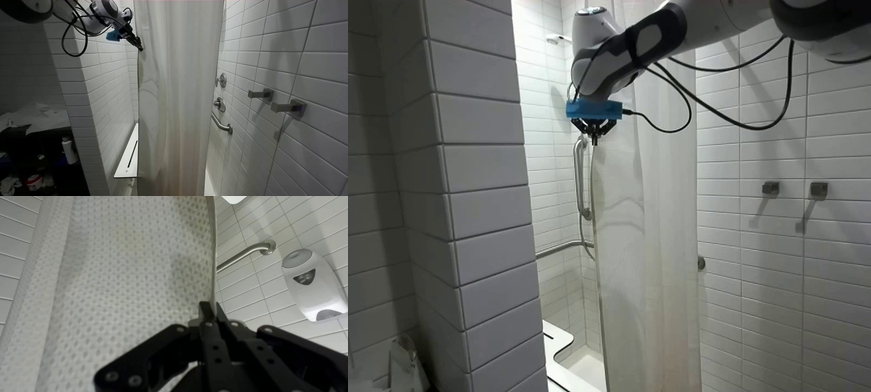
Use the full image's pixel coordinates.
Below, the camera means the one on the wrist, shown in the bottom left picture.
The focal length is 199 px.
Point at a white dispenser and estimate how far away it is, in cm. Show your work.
Position in the image: (313, 289)
Edges: (298, 249), (328, 317)
Apparent size = √((328 − 298)² + (317 − 249)²) = 74 px
Physical size ≈ 28.5 cm
Distance = focal length × physical size ÷ apparent size = 199 × 28.5 ÷ 74 = 76.6 cm
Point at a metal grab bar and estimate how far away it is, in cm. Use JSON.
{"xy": [241, 255], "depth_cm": 107.3}
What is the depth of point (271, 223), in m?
1.061
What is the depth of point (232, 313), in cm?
111.0
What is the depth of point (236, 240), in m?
1.215
